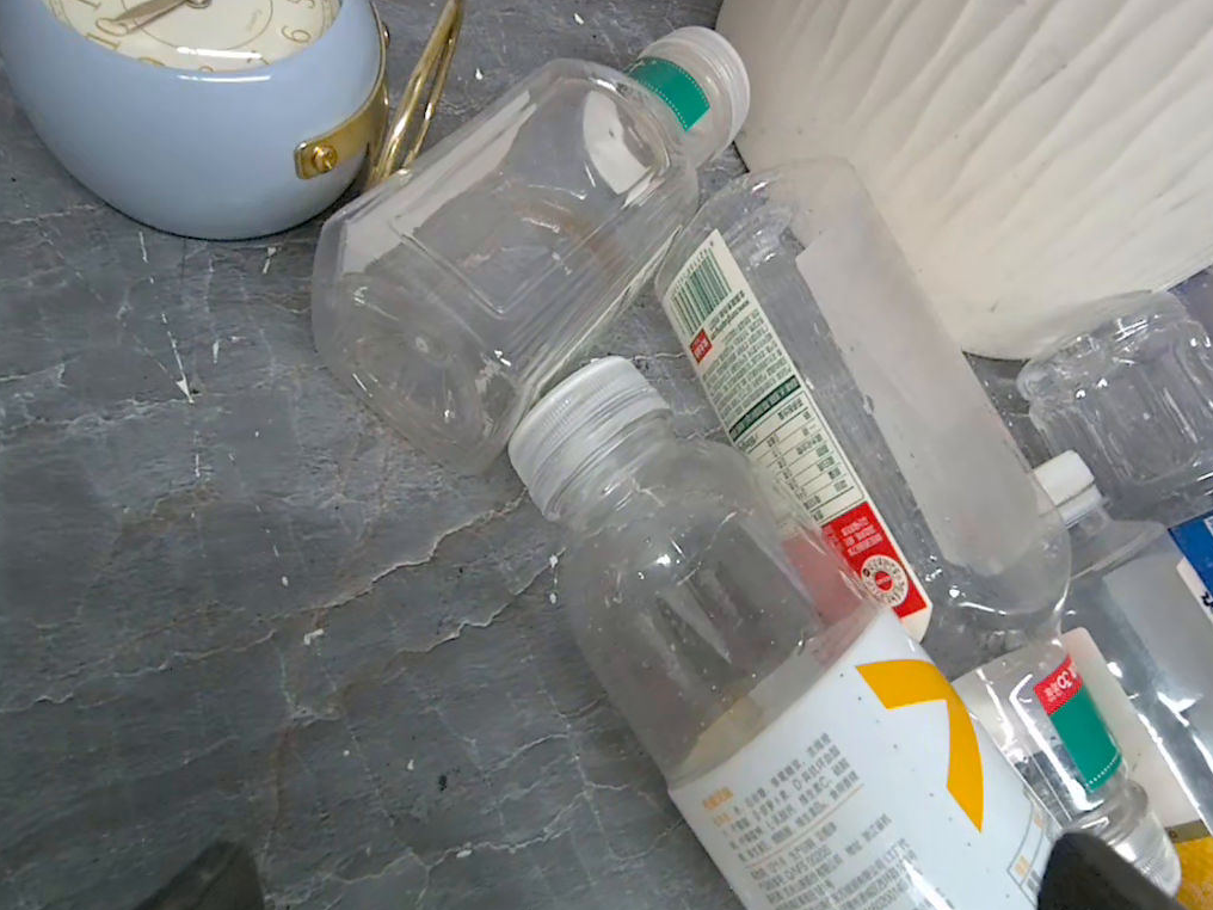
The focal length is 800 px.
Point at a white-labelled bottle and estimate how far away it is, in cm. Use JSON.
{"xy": [860, 811], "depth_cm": 15.7}
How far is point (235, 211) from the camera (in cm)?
20.7
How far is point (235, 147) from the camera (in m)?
0.19
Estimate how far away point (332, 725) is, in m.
0.19
